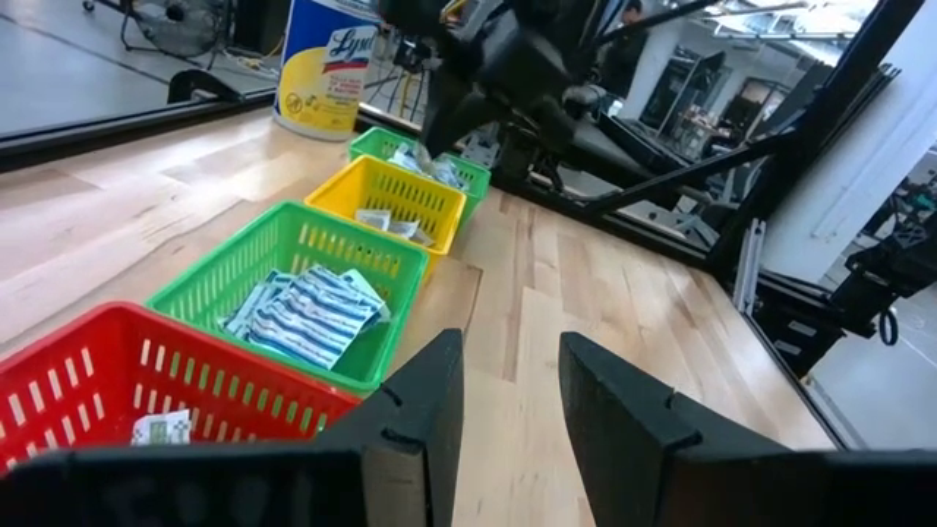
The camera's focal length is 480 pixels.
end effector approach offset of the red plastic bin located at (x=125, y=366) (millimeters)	93
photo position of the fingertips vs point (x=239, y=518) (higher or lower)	higher
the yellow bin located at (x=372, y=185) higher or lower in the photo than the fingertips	higher
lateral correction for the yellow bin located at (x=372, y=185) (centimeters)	left 11.6
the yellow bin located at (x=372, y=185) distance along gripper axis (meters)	0.400
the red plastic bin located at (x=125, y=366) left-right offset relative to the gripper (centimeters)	left 17.3
